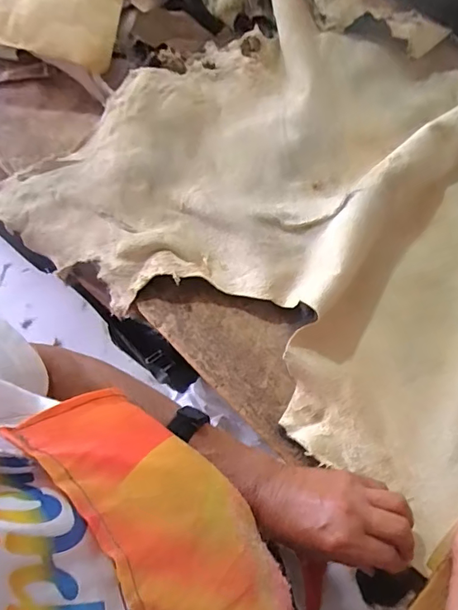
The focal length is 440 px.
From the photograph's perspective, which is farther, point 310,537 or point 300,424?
point 300,424

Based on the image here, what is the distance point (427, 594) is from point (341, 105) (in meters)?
0.495

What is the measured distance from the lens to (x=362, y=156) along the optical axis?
1.589ft

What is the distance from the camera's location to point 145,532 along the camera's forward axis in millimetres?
196

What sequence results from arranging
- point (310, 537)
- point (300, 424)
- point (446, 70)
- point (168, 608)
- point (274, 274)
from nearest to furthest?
point (168, 608), point (310, 537), point (300, 424), point (274, 274), point (446, 70)

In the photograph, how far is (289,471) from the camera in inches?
13.50

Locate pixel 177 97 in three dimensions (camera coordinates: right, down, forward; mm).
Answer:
(-40, -216, 544)

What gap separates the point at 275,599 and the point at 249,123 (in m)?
0.467

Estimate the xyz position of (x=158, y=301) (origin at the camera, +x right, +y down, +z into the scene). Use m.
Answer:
(-0.058, 0.004, 0.462)

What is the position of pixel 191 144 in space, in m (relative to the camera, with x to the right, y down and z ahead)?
(-0.025, -0.164, 0.528)

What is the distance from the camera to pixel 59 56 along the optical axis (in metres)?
0.572

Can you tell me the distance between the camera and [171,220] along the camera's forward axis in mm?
498

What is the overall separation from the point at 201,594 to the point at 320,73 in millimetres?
516

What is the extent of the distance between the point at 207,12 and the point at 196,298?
0.349 metres

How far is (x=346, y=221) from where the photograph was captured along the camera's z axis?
0.408 m

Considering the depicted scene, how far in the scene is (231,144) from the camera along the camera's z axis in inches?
20.45

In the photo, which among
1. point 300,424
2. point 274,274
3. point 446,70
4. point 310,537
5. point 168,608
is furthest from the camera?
point 446,70

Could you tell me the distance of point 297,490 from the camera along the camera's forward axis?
0.323m

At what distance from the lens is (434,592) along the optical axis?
0.279m

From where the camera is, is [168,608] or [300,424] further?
[300,424]

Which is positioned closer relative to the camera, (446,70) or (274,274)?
(274,274)

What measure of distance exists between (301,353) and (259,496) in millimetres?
128

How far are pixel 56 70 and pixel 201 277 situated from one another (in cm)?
32.4
